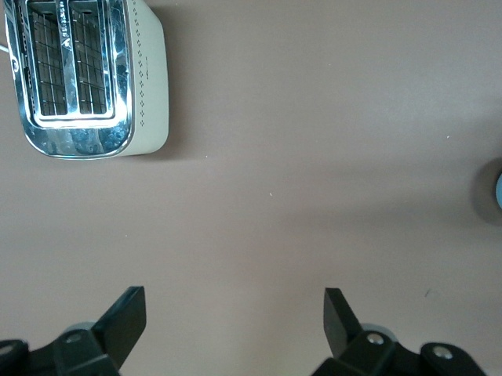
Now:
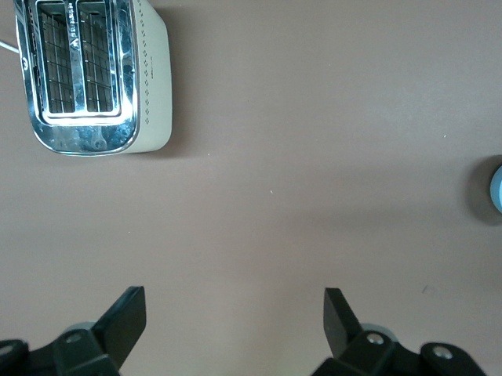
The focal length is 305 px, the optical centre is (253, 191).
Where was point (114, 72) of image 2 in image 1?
[107, 73]
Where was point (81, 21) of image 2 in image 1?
[73, 20]
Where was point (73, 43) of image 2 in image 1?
[65, 43]
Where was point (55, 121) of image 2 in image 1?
[47, 124]
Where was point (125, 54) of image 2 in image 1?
[118, 54]
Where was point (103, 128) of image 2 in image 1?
[96, 131]
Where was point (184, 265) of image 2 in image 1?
[182, 269]
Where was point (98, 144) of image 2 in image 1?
[91, 147]
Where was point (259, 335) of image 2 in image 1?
[259, 341]
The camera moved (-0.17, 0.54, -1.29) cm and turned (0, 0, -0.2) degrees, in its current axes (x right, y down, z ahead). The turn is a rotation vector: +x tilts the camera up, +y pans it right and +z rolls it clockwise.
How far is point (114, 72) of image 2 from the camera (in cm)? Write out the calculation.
In image 1: (107, 73)
Lens distortion: small
Without the rotation = (107, 73) rotated by (0, 0, 0.2) degrees = (107, 72)
Shift in x = 107 - 114 = -7 px, too small to triangulate
Estimated depth ≈ 40.1 cm
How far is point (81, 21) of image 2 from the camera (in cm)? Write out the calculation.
In image 1: (73, 20)
Lens distortion: small
Without the rotation = (73, 20) rotated by (0, 0, 0.2) degrees = (74, 19)
Shift in x = 74 - 81 = -7 px, too small to triangulate
Estimated depth ≈ 40.1 cm
